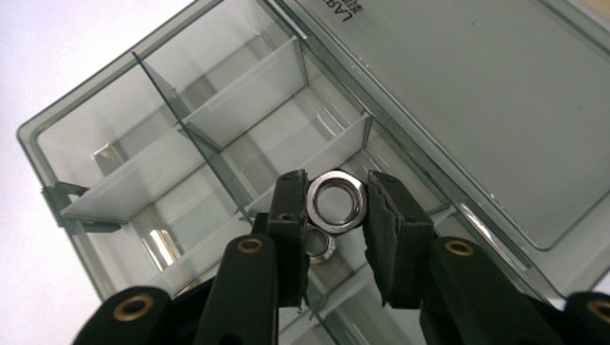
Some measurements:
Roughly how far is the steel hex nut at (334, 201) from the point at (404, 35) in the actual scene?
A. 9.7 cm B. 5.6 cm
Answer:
A
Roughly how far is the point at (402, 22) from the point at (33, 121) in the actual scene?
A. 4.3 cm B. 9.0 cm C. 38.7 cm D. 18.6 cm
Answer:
D
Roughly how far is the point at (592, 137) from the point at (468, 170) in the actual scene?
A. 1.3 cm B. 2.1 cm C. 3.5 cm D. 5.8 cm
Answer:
D
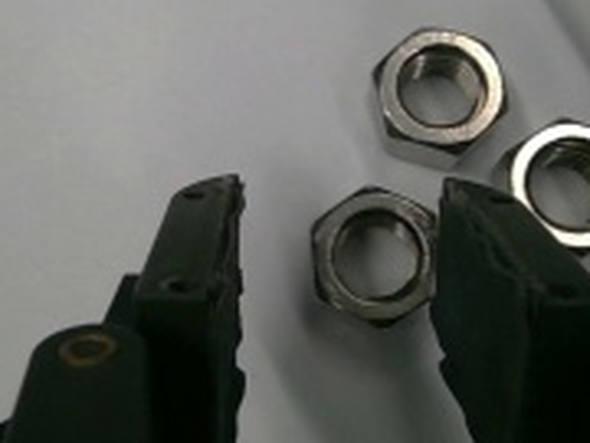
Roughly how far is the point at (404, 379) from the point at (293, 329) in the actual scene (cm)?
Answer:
2.0 cm
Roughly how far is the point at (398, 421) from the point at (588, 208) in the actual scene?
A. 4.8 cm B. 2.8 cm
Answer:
A
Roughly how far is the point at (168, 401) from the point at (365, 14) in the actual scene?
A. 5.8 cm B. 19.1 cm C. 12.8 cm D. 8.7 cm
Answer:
D
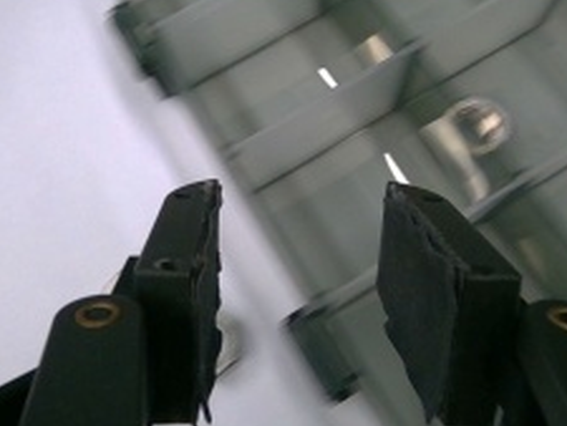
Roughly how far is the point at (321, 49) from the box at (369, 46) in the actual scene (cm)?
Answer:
1.8 cm
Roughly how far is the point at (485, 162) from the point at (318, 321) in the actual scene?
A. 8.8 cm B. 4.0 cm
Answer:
A
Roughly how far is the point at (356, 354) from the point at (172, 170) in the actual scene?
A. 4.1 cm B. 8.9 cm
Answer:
B
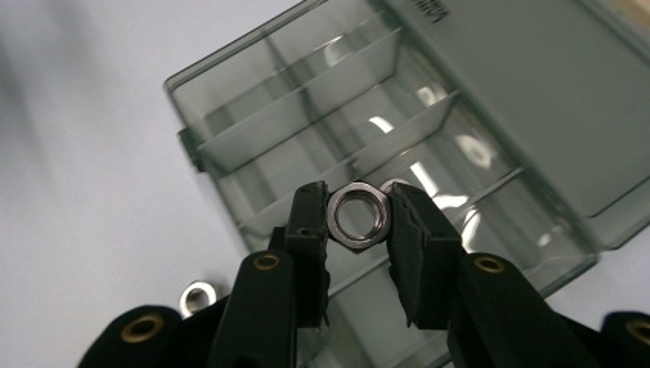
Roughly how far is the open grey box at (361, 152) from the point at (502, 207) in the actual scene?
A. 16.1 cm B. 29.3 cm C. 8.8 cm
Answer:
C
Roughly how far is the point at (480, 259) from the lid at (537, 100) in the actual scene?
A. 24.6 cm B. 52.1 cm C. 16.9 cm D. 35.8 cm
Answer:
C
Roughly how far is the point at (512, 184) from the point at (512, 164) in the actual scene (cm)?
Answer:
1.2 cm
